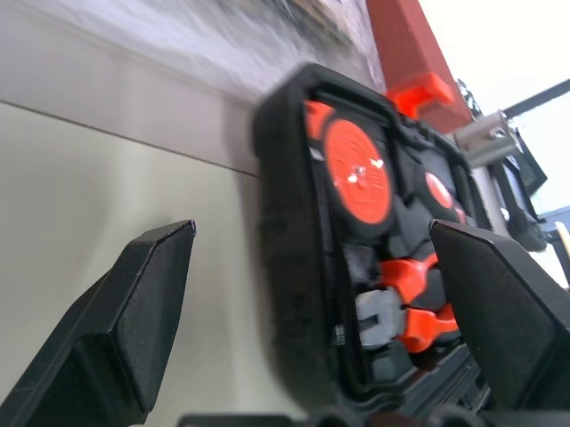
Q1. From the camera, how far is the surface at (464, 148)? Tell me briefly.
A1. About 53.0 centimeters from the camera.

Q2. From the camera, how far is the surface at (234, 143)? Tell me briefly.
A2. About 15.7 centimeters from the camera.

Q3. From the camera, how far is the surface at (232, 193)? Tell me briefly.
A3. About 14.6 centimeters from the camera.

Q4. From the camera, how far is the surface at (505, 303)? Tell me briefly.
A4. About 7.1 centimeters from the camera.

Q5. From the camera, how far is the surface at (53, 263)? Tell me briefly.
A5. About 8.9 centimeters from the camera.

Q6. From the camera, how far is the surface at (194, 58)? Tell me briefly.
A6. About 15.3 centimeters from the camera.

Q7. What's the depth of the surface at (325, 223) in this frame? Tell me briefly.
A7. The camera is 12.6 centimeters from the surface at (325, 223).

